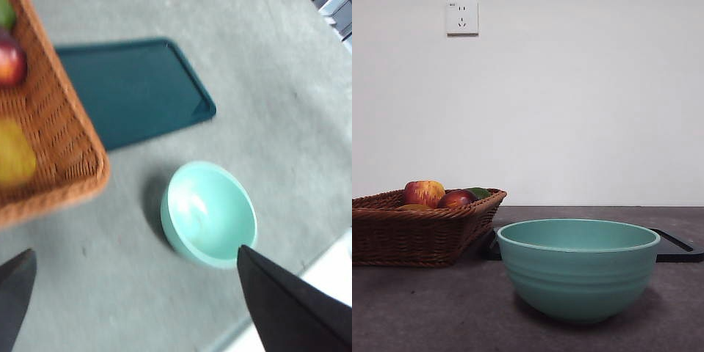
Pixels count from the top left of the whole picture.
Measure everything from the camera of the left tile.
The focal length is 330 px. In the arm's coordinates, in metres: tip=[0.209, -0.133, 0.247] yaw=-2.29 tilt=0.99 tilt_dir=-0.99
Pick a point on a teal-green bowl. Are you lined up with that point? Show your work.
Teal-green bowl: pixel (209, 212)
Going straight down, the gripper lands at: (45, 338)
Error right in the picture ≈ 0.191 m
Error up in the picture ≈ 0.159 m
Picture right, in the arm's axes = (cos(yaw), sin(yaw)) = (cos(-2.29), sin(-2.29)) = (-0.659, -0.752)
Picture up, in the arm's axes = (-sin(yaw), cos(yaw)) = (0.752, -0.659)
Move = error right × picture right + error up × picture up = 0.191 × (-0.659, -0.752) + 0.159 × (0.752, -0.659) = (-0.006, -0.248) m
Goal = tip + move = (0.209, -0.133) + (-0.006, -0.248) = (0.203, -0.381) m
Distance to move = √((-0.006)² + (-0.248)²) = 0.248 m
Lined up (within 0.02 m)? 0.248 ≥ 0.02, so no
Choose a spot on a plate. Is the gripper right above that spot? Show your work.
Plate: pixel (131, 89)
Going straight down, the gripper lands at: (45, 338)
Error right in the picture ≈ 0.071 m
Error up in the picture ≈ 0.328 m
Picture right, in the arm's axes = (cos(yaw), sin(yaw)) = (cos(-2.29), sin(-2.29)) = (-0.659, -0.752)
Picture up, in the arm's axes = (-sin(yaw), cos(yaw)) = (0.752, -0.659)
Move = error right × picture right + error up × picture up = 0.071 × (-0.659, -0.752) + 0.328 × (0.752, -0.659) = (0.200, -0.270) m
Goal = tip + move = (0.209, -0.133) + (0.200, -0.270) = (0.409, -0.403) m
Distance to move = √(0.200² + (-0.270)²) = 0.336 m
Lined up (within 0.02 m)? 0.336 ≥ 0.02, so no
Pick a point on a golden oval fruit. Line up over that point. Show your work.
Golden oval fruit: pixel (2, 153)
Going straight down, the gripper lands at: (45, 338)
Error right in the picture ≈ -0.069 m
Error up in the picture ≈ 0.140 m
Picture right, in the arm's axes = (cos(yaw), sin(yaw)) = (cos(-2.29), sin(-2.29)) = (-0.659, -0.752)
Picture up, in the arm's axes = (-sin(yaw), cos(yaw)) = (0.752, -0.659)
Move = error right × picture right + error up × picture up = -0.069 × (-0.659, -0.752) + 0.140 × (0.752, -0.659) = (0.151, -0.040) m
Goal = tip + move = (0.209, -0.133) + (0.151, -0.040) = (0.360, -0.173) m
Distance to move = √(0.151² + (-0.040)²) = 0.156 m
Lined up before the move (within 0.02 m)? 0.156 ≥ 0.02, so no
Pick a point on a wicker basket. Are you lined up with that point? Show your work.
Wicker basket: pixel (85, 132)
Going straight down, the gripper lands at: (45, 338)
Error right in the picture ≈ 0.001 m
Error up in the picture ≈ 0.182 m
Picture right, in the arm's axes = (cos(yaw), sin(yaw)) = (cos(-2.29), sin(-2.29)) = (-0.659, -0.752)
Picture up, in the arm's axes = (-sin(yaw), cos(yaw)) = (0.752, -0.659)
Move = error right × picture right + error up × picture up = 0.001 × (-0.659, -0.752) + 0.182 × (0.752, -0.659) = (0.136, -0.121) m
Goal = tip + move = (0.209, -0.133) + (0.136, -0.121) = (0.345, -0.254) m
Distance to move = √(0.136² + (-0.121)²) = 0.182 m
Lined up (within 0.02 m)? 0.182 ≥ 0.02, so no
